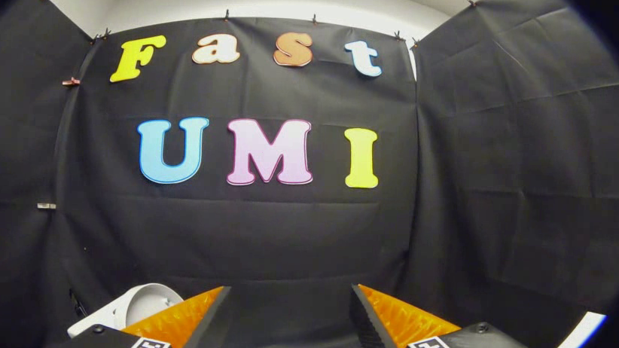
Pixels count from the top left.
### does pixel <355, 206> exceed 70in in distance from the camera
no

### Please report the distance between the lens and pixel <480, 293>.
roughly 63.6cm

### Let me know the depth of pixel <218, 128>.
roughly 92.0cm

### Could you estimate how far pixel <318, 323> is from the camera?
roughly 88.6cm

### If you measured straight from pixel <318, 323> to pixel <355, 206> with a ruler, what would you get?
roughly 61.4cm

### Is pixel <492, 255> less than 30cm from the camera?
no

